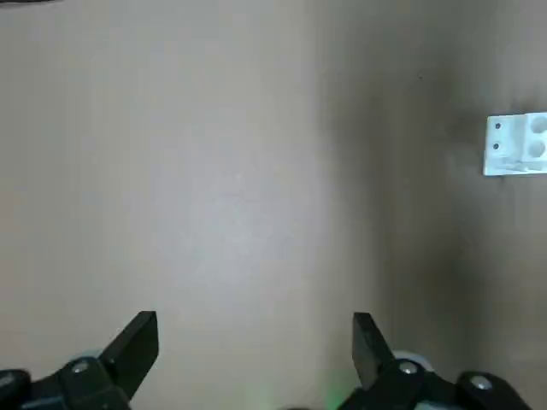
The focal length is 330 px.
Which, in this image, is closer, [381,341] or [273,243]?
[381,341]

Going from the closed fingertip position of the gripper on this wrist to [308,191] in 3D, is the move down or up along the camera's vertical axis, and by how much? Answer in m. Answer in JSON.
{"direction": "up", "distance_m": 0.083}

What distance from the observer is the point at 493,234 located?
60.0 centimetres

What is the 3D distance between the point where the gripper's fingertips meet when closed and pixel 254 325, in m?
0.537

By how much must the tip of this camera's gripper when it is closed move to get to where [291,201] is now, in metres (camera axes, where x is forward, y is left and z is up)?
(0.443, -0.037, 0.066)

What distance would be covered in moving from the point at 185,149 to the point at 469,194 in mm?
510

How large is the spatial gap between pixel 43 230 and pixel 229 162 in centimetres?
38.5

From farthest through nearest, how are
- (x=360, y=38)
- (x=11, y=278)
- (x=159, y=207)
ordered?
(x=11, y=278) > (x=159, y=207) > (x=360, y=38)

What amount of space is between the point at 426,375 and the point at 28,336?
84.1 cm

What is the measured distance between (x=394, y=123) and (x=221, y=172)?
30.9cm

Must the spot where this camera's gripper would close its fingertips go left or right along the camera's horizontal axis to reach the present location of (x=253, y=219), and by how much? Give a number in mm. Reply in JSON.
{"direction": "left", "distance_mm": 31}

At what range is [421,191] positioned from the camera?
0.587 meters

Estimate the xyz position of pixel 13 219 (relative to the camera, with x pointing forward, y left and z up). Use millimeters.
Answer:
(626, 499, -18)

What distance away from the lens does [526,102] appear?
546mm

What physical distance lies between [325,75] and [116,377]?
0.538 meters

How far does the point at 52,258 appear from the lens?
2.106 feet

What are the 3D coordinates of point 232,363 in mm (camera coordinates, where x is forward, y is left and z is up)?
(683, 87, -318)

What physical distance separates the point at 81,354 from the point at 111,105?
1.694 feet

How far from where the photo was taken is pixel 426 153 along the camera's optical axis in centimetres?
57.1

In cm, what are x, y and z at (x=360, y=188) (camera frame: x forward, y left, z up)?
(58.9, -15.1, 3.8)

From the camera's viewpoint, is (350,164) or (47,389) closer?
(47,389)

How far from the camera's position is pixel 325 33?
20.99 inches

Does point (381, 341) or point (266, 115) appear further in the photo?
point (266, 115)

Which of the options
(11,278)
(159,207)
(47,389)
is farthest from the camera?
(11,278)

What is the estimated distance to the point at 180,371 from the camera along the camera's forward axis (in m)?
0.693

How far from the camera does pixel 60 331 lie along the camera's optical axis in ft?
2.231

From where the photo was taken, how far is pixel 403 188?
58.6 centimetres
